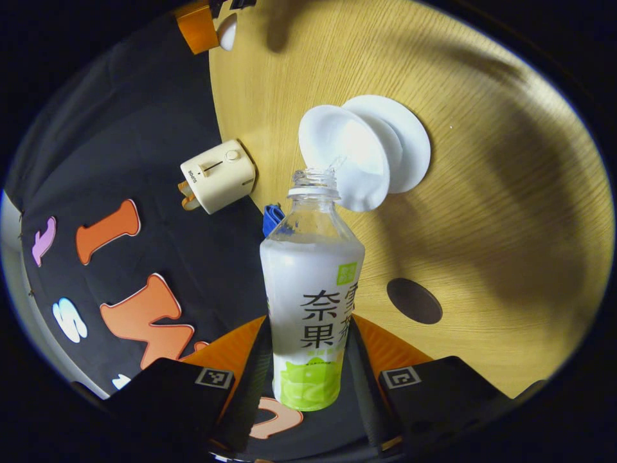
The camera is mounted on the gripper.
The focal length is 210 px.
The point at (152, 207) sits 53 centimetres from the camera.
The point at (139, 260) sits 45 centimetres from the camera.
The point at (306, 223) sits 11 centimetres from the camera.
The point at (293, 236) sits 11 centimetres from the camera.
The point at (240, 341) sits 10 centimetres from the camera.
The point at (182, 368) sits 6 centimetres from the camera.
